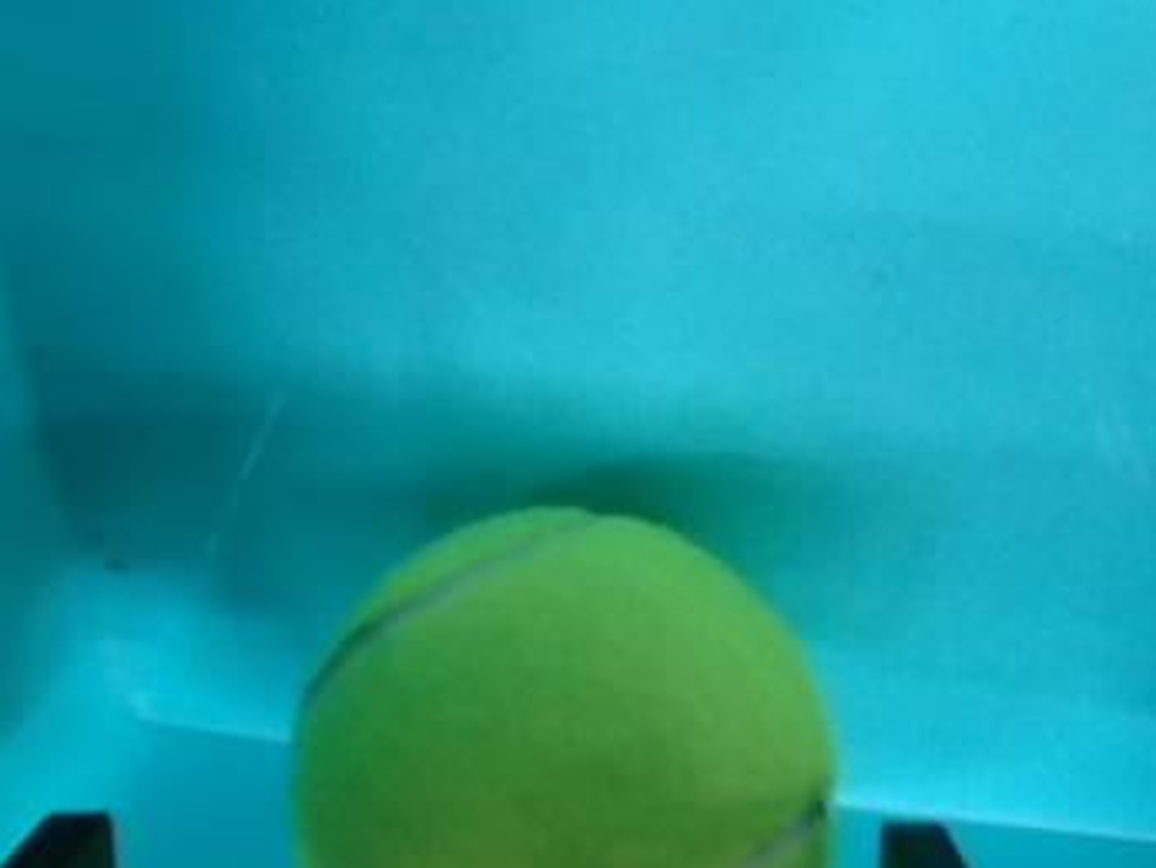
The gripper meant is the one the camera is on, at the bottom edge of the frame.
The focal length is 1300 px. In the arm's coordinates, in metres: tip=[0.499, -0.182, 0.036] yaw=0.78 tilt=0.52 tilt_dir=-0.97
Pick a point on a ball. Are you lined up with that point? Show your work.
Ball: pixel (561, 759)
Spot straight below the gripper: (509, 849)
Gap right in the image: about 0.008 m
Gap up in the image: about 0.031 m
Image right, in the arm's axes = (cos(yaw), sin(yaw)) = (cos(0.78), sin(0.78)) = (0.711, 0.703)
Image up, in the arm's axes = (-sin(yaw), cos(yaw)) = (-0.703, 0.711)
Move = gap right * image right + gap up * image up = 0.008 * (0.711, 0.703) + 0.031 * (-0.703, 0.711) = (-0.016, 0.028) m
New position = tip + move = (0.499, -0.182) + (-0.016, 0.028) = (0.483, -0.154) m
Length of the move = sqrt((-0.016)^2 + 0.028^2) = 0.032 m
Lined up (within 0.02 m)? 0.032 >= 0.02, so no
